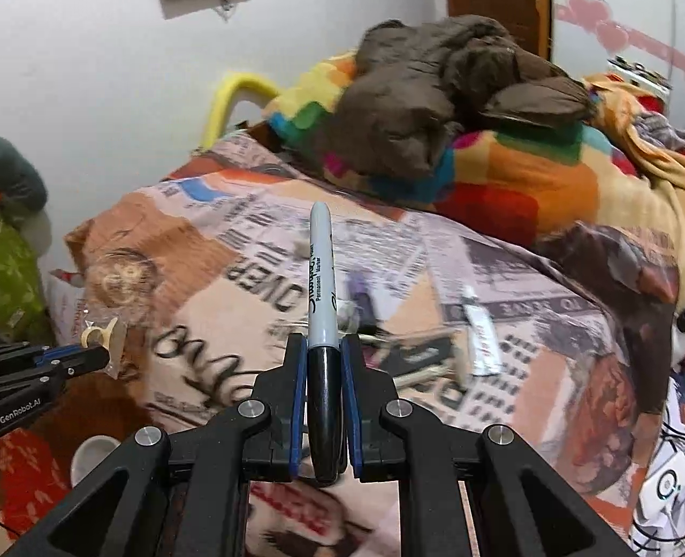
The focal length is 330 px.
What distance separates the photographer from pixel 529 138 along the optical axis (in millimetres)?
427

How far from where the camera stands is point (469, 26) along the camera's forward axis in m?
0.450

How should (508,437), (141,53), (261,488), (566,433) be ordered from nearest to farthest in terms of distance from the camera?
1. (508,437)
2. (566,433)
3. (261,488)
4. (141,53)

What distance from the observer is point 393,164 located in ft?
1.466

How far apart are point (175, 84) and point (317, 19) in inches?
33.48

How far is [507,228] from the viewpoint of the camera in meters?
0.447

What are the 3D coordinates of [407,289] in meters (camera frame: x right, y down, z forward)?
(0.074, 0.013, 0.371)

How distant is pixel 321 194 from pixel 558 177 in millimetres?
384

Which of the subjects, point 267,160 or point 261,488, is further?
point 267,160

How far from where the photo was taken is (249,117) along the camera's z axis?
1.358 meters

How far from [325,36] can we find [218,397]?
5.901 ft

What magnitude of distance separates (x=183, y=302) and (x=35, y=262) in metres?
0.890

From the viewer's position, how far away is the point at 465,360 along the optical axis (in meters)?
0.303

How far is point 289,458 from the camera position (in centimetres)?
6.6

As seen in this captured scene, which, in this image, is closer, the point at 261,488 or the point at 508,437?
the point at 508,437

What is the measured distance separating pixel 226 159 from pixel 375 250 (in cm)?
50.1

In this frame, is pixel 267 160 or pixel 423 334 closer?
pixel 423 334

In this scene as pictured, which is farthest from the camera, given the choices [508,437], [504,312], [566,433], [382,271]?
[382,271]

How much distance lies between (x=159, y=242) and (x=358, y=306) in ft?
1.080

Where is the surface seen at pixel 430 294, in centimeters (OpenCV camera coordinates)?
(9.9, 1.8, 36.4)

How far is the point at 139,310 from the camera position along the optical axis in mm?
403

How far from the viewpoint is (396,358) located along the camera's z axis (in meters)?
0.314

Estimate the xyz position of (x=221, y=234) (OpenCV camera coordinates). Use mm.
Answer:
(-186, -68, 485)
